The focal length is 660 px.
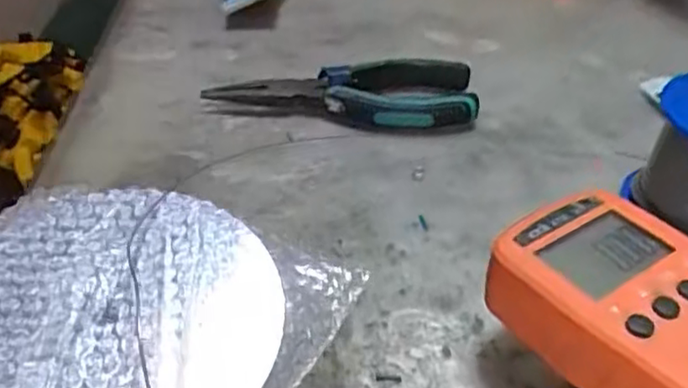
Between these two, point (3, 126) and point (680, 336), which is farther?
point (3, 126)

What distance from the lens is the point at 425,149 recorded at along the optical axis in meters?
0.378

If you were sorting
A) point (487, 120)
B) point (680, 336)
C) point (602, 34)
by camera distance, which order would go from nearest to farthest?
point (680, 336)
point (487, 120)
point (602, 34)

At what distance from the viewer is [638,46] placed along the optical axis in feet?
1.609

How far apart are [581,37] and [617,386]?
0.327 metres

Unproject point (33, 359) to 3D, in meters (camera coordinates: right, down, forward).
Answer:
(-0.097, 0.052, 0.206)

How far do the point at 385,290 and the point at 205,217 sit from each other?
9.0 cm

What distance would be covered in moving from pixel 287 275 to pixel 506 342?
0.102 meters

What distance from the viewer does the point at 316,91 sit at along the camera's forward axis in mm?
393

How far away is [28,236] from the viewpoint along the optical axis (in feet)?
0.797

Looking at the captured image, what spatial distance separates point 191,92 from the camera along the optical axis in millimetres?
390

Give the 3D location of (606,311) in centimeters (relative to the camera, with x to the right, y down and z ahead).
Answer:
(8.5, 3.8, 21.5)

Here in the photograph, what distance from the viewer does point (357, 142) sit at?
0.376 meters

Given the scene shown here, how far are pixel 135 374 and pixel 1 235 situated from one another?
0.268 ft

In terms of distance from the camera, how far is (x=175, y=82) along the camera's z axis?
39.7 centimetres

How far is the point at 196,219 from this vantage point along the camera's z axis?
0.816 feet

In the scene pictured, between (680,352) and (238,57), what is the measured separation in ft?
1.148

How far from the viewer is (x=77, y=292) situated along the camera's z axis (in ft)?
0.740

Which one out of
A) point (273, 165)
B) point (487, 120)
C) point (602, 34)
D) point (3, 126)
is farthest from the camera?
point (3, 126)

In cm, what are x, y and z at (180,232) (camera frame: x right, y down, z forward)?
(-6.1, 1.4, 24.6)

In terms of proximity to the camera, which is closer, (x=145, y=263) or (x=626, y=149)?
(x=145, y=263)

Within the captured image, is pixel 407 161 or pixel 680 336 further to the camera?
pixel 407 161
